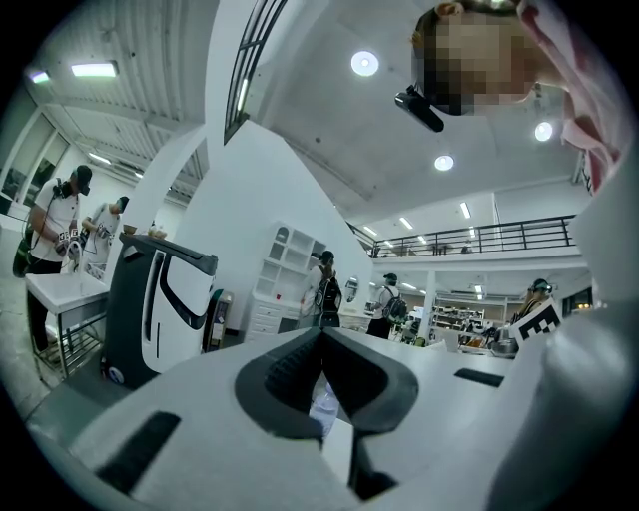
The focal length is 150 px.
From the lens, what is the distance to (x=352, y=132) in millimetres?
4049

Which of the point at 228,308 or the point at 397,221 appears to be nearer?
the point at 228,308

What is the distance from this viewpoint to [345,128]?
156.64 inches

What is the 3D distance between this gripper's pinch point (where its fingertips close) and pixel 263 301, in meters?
1.75

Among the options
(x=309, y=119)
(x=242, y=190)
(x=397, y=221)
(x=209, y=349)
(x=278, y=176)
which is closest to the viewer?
(x=209, y=349)

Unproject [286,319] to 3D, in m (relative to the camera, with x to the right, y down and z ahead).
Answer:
(-0.446, 0.901, 1.915)

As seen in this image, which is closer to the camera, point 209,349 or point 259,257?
point 209,349

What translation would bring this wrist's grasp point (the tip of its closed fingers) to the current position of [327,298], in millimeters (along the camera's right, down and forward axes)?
(100, 488, 1632)

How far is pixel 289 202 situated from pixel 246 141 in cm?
137.0

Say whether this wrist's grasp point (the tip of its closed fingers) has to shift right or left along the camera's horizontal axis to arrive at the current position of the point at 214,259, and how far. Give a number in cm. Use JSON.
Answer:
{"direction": "left", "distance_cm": 77.8}

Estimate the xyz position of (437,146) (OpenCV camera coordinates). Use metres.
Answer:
(3.704, -3.359, 3.334)

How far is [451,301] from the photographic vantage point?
3.19m

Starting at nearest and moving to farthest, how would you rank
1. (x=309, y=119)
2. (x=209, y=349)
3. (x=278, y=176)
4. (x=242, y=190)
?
1. (x=209, y=349)
2. (x=242, y=190)
3. (x=278, y=176)
4. (x=309, y=119)

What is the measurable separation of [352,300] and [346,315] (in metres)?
0.65

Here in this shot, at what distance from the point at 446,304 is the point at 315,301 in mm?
4080

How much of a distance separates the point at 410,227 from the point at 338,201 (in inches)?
158.24

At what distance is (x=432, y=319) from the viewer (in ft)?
11.04

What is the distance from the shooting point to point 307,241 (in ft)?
8.04

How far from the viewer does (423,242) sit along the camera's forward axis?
4.94 m

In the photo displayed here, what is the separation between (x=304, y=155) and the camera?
5.34m

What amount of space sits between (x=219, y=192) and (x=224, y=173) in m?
0.34

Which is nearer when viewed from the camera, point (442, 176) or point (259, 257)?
point (259, 257)

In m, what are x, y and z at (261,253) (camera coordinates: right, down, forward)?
(-0.862, -0.010, 2.153)

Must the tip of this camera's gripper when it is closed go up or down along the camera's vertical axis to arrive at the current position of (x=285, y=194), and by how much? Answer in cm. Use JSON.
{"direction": "up", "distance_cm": 107.1}

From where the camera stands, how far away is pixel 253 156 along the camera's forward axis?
2160 millimetres

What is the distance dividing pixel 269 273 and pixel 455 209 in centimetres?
715.3

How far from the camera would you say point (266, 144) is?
7.503ft
